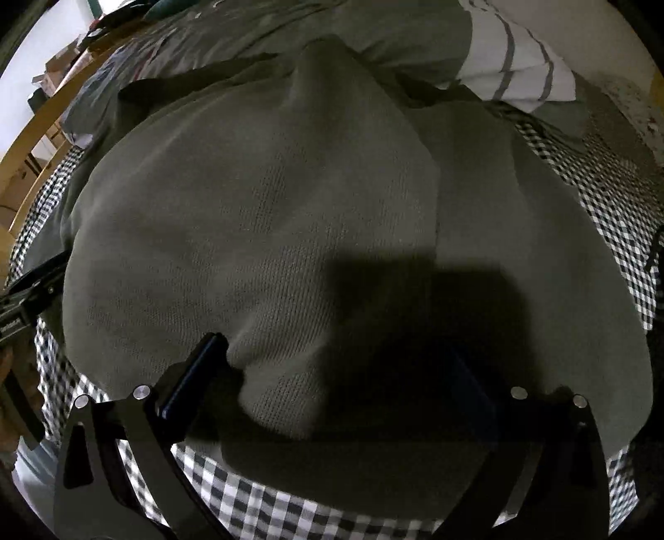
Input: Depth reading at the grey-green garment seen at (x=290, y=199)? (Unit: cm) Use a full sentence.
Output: The grey-green garment seen at (x=290, y=199) sits 10.9 centimeters from the camera.
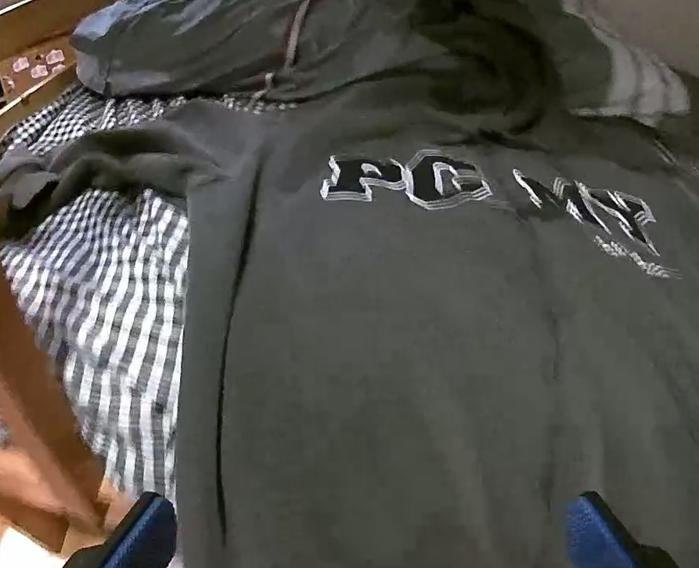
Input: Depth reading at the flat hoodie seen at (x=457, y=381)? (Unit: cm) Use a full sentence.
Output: The flat hoodie seen at (x=457, y=381) sits 32.4 centimeters from the camera.
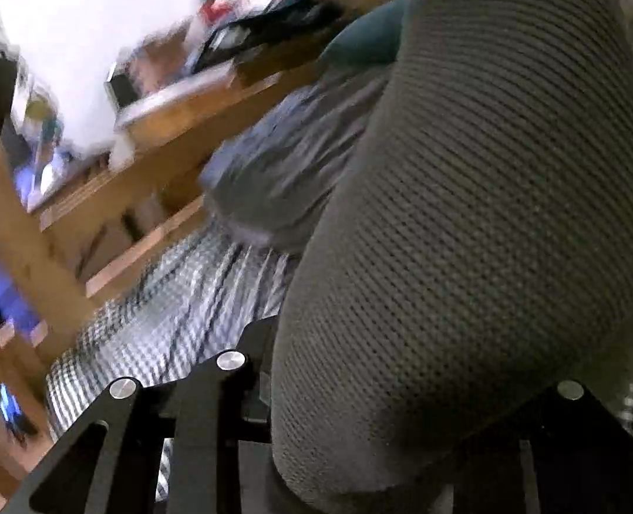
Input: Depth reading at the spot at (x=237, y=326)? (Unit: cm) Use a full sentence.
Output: The spot at (x=237, y=326) sits 36.1 centimeters from the camera.
